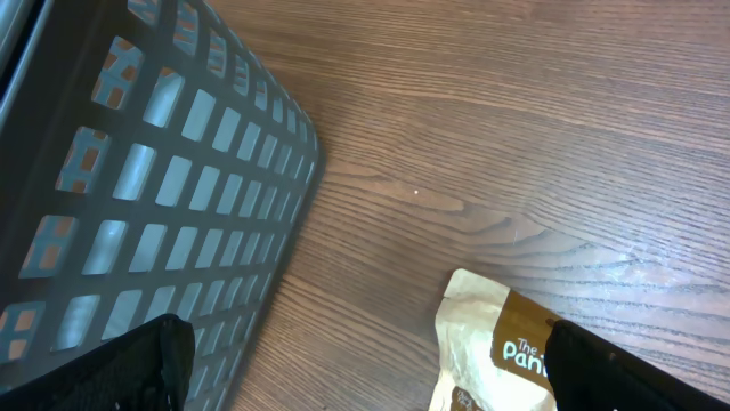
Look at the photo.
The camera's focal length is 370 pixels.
1. In the image from the wrist camera, what shift lines the gripper up on the brown bag located at (491, 341) in millimeters? Roughly is fine.
88 millimeters right, 127 millimeters down.
2. How much reach is still needed along the approach axis to get level with the grey basket located at (171, 195) in millimeters? Roughly is fine.
101 millimeters.
3. what's the side-to-side gap from the fingers to the grey basket located at (171, 195)
(in millimeters) Roughly is fine.
99 millimeters left.
4. Along the tool's pointing axis, how far past the tip is the brown bag located at (491, 341) in millimeters? Roughly is fine.
120 millimeters.
